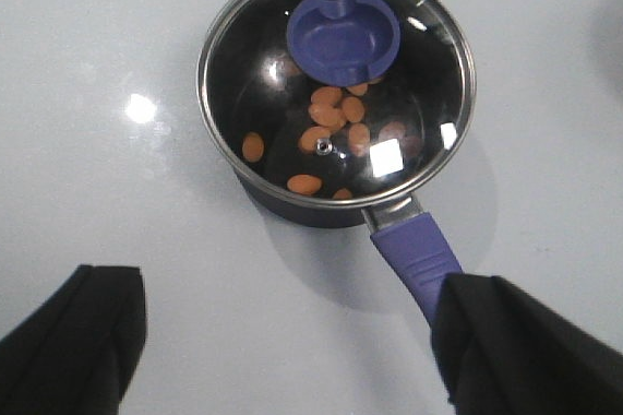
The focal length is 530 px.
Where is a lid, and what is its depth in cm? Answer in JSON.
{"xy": [334, 113], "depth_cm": 35.2}
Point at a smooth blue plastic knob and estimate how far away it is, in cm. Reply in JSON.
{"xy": [344, 39], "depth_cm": 29.1}
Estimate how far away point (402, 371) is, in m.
0.37
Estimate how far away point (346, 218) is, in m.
0.35
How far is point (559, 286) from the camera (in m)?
0.38
